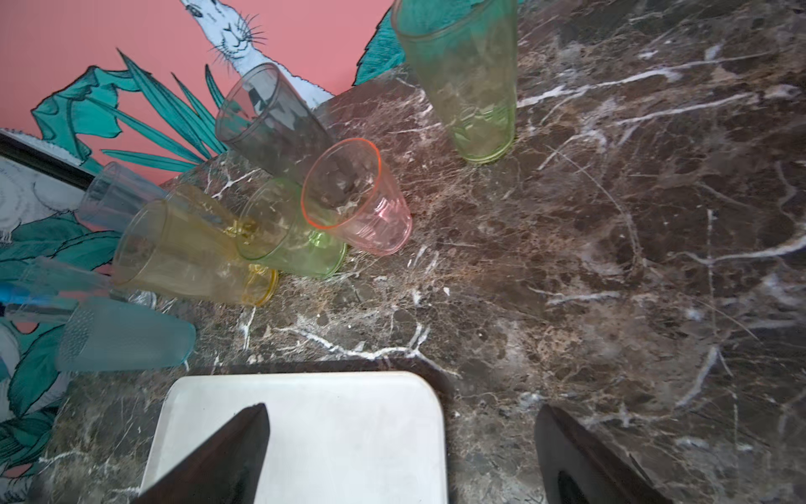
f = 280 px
Operator: Current distance from fingertips to the tall green tumbler in millimeters?
Robot: 204 mm
